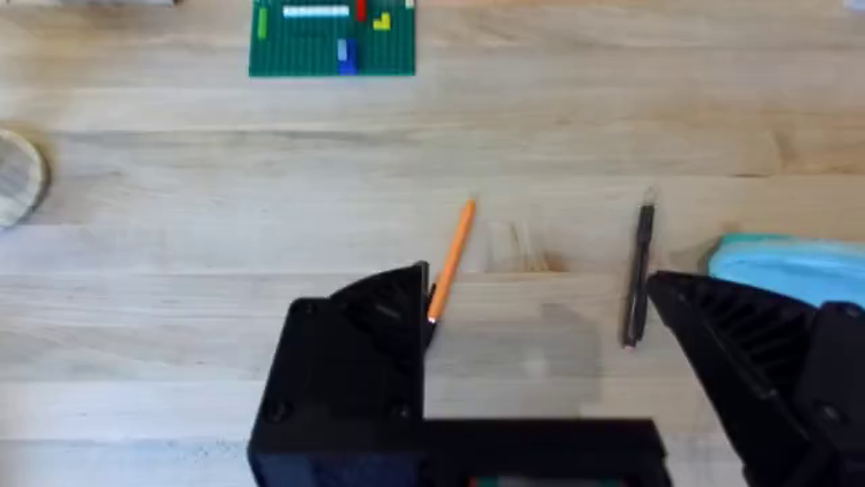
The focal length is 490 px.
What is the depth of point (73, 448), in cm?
40.2
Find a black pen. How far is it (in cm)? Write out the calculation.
Location: (635, 326)
Endpoints: (631, 348), (650, 198)
Size in pixels = √((650 - 631)² + (348 - 198)²) = 151 px
Physical size ≈ 14.2 cm
Depth = focal length · physical size / size in pixels = 490 · 14.2 / 151 = 46.1 cm
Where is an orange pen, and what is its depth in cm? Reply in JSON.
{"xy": [464, 227], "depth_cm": 44.9}
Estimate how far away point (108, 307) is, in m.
0.431
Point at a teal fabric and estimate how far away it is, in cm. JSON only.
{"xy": [808, 269], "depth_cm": 35.7}
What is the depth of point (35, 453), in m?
0.402
